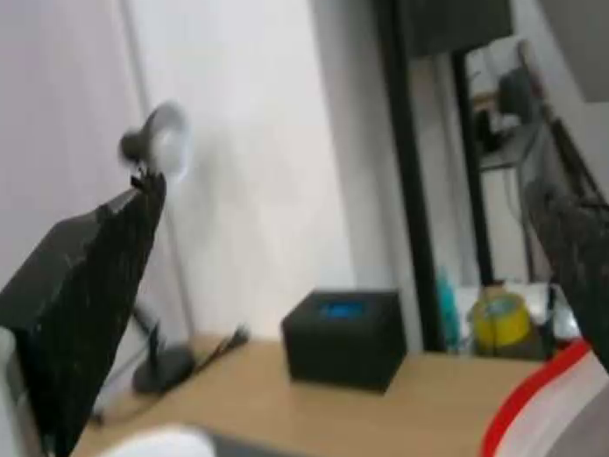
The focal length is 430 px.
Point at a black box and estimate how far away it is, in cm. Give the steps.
Location: (342, 336)
Edge pixels: (283, 339), (404, 342)
Span in the image = sqrt((404 - 283)**2 + (342 - 339)**2) = 121 px
Real span ~ 22.8 cm
Distance = focal length * real span / span in the image = 430 * 22.8 / 121 = 81.0 cm
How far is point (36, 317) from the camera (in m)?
0.07
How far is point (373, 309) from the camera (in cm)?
77.5
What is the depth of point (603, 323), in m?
0.09
